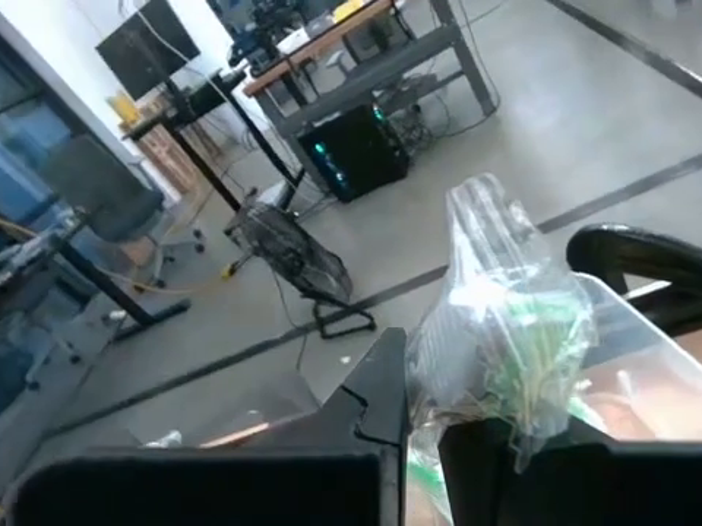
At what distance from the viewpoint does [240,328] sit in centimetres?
255.9

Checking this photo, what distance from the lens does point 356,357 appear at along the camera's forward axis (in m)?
1.833

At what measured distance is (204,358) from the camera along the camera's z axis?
252.3 centimetres

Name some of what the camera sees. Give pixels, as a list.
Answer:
- bagged green toothbrush (533, 344)

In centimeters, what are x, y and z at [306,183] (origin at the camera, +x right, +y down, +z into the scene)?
(-32.6, -59.5, 357.3)

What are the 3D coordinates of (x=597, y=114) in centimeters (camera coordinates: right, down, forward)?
(115.3, -69.4, 214.7)

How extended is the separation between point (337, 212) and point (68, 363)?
2.381 meters

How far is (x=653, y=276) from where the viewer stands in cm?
25.4

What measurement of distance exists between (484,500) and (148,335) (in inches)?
135.42

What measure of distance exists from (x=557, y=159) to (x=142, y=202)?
10.329 ft

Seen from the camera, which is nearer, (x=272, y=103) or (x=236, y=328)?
(x=236, y=328)

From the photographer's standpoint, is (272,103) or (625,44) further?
(272,103)

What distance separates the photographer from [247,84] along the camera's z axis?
9.835 feet

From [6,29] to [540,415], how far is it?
5440 millimetres

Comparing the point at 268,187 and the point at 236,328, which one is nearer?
the point at 236,328

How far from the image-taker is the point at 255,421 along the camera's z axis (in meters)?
0.294

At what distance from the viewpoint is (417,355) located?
88 mm

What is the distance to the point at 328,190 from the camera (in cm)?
317.9
